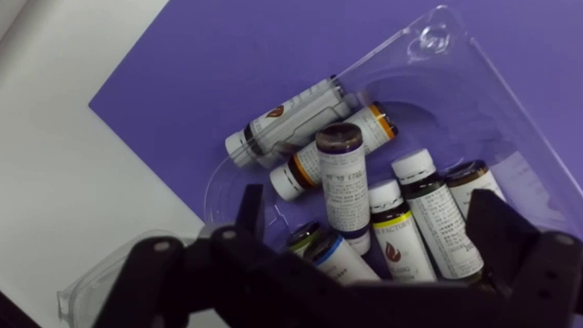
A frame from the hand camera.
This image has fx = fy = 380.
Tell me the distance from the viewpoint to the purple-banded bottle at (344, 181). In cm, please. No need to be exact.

~20 centimetres.

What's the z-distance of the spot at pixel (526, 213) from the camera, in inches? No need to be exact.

~8 inches.

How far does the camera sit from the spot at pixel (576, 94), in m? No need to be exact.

~0.21 metres.

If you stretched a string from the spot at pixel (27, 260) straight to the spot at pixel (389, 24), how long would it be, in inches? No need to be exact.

~12 inches.

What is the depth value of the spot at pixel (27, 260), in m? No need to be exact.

~0.29 metres.

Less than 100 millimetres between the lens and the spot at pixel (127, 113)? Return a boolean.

False

